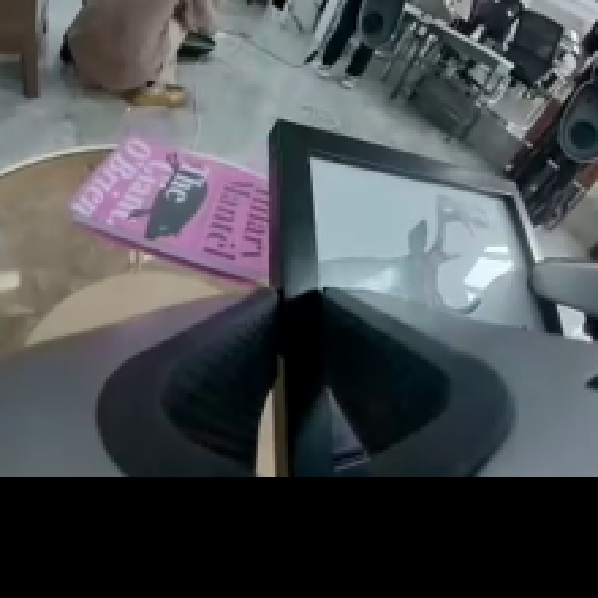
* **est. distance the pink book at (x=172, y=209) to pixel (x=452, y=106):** 2.5 metres
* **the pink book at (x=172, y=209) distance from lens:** 0.3 metres
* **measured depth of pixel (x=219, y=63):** 1.6 metres
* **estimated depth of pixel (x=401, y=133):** 1.9 metres
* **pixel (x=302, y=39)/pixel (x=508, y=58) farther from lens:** pixel (x=302, y=39)
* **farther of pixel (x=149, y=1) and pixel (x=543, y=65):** pixel (x=543, y=65)
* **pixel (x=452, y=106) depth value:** 2.1 metres
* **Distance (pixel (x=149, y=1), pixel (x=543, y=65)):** 2.6 metres
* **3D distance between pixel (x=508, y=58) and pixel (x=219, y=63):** 2.3 metres
